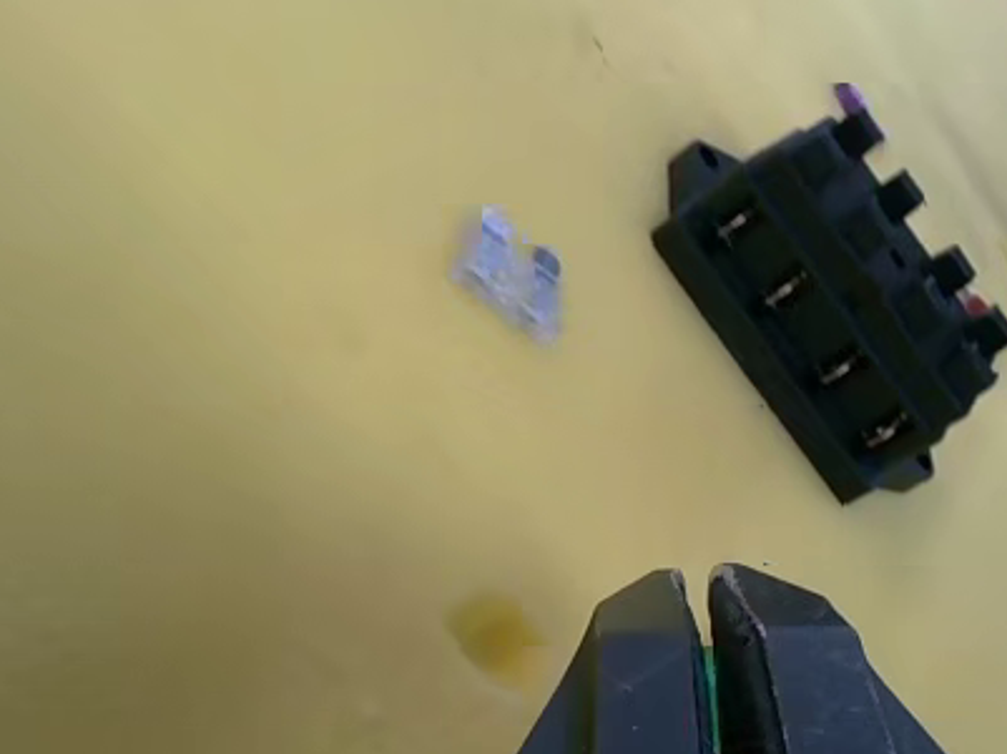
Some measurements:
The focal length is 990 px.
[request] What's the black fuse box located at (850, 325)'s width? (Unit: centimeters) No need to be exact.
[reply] 6
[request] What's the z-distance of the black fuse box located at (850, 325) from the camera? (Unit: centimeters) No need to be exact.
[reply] 18
